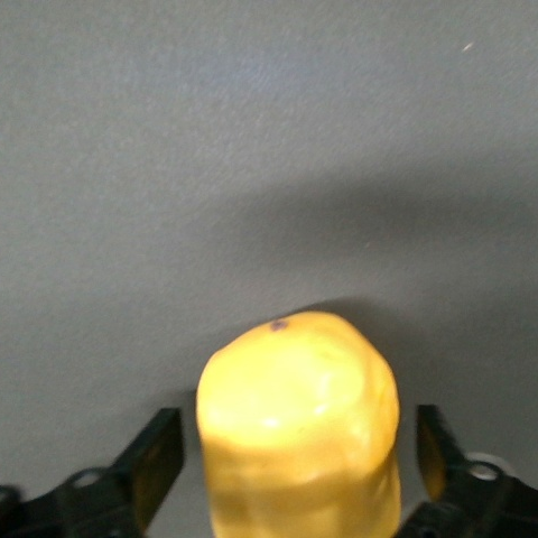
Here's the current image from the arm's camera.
Q1. What is the distance that the fingertips are from the potato at column 299, row 432?
A1. 6.3 cm, roughly.

